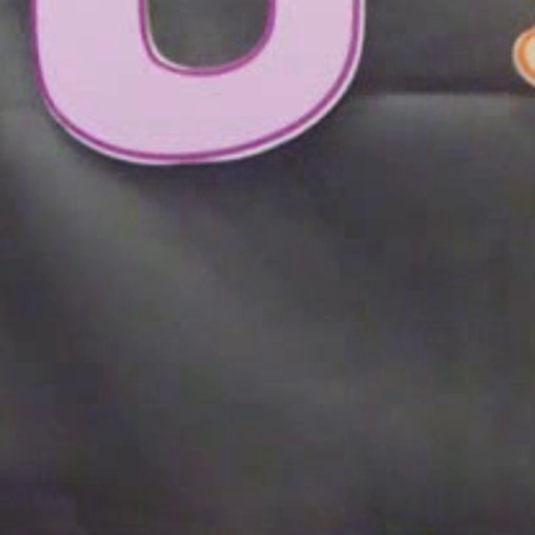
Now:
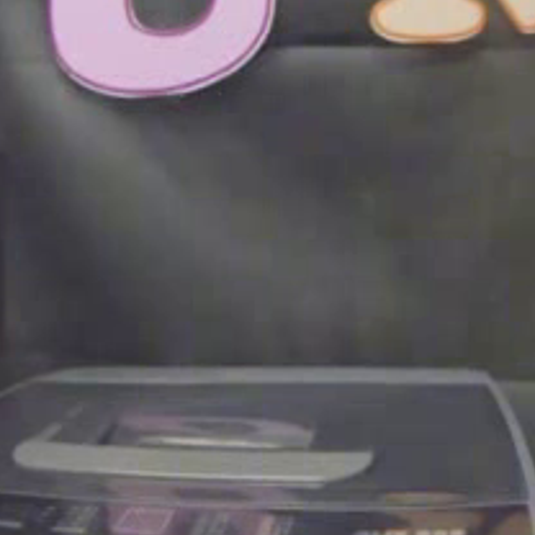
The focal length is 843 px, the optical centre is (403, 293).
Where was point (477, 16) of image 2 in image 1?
out of view
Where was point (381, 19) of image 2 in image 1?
[528, 54]
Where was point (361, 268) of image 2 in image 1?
[496, 409]
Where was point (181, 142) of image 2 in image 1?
[232, 232]
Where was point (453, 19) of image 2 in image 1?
out of view
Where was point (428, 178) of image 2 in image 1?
out of view
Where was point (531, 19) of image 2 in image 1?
out of view
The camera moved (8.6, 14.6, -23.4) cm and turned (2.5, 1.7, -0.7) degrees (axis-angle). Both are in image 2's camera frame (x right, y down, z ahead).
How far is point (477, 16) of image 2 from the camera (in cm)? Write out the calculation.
Match in image 1: out of view, so can't triangulate
Estimated depth ≈ 77.1 cm
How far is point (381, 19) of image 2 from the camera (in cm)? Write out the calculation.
Match in image 1: (528, 54)
Lens distortion: too large to triangulate
Estimated depth ≈ 77.6 cm
